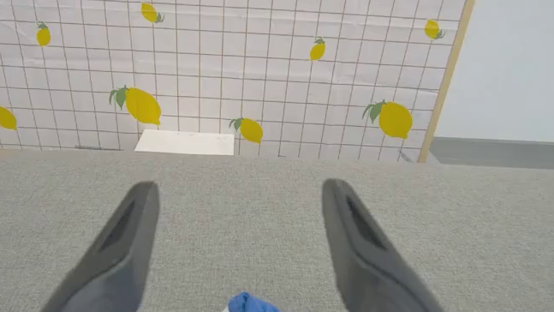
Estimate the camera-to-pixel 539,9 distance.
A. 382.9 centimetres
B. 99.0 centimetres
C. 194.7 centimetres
B. 99.0 centimetres
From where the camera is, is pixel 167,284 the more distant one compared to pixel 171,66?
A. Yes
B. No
B. No
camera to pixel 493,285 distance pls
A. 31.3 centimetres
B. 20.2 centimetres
A. 31.3 centimetres
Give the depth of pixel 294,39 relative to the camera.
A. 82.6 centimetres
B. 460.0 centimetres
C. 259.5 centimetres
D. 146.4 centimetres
A. 82.6 centimetres
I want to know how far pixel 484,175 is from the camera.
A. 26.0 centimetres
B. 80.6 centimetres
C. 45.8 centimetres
C. 45.8 centimetres
